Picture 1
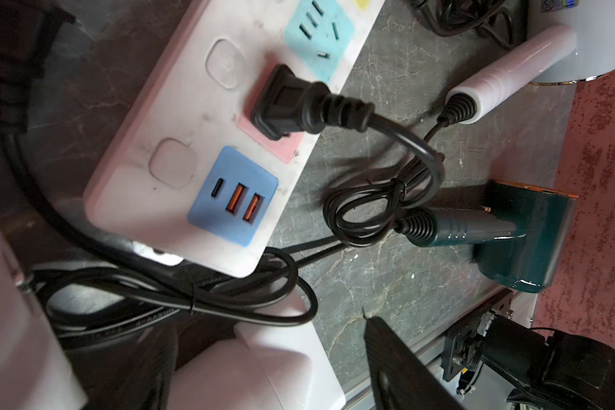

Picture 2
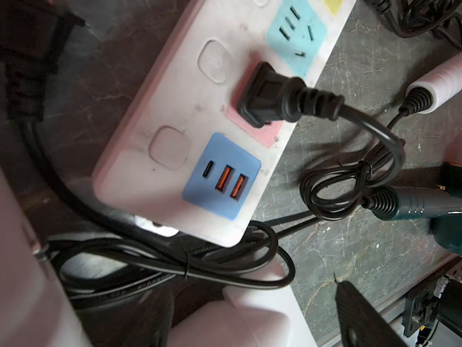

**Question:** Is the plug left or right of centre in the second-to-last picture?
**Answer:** left

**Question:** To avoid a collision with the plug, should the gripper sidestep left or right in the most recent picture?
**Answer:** right

